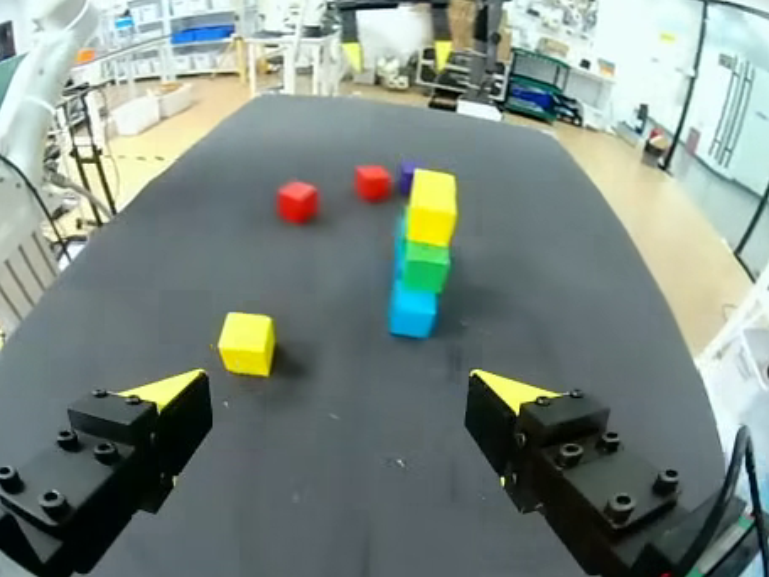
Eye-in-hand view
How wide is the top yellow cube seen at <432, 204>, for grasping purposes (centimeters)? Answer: 3.2 cm
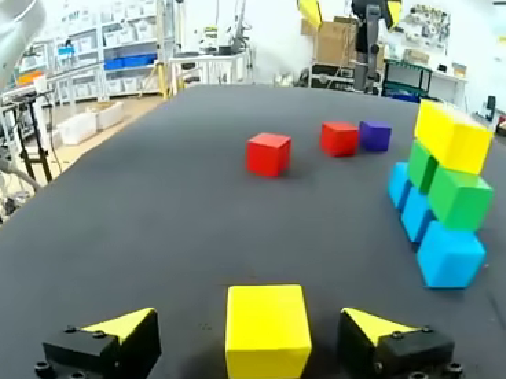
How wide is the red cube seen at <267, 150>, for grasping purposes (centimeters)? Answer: 3.8 cm
